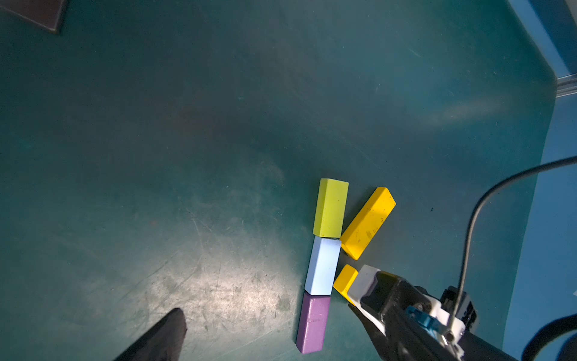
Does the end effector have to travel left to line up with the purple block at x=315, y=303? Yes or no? no
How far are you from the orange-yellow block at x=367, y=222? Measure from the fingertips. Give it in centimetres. 17.7 centimetres
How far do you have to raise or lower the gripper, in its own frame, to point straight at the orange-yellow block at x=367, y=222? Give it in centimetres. 5.3 centimetres down
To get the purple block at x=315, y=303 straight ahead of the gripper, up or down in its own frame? down
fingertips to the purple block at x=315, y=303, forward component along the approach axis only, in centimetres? 8.3 centimetres
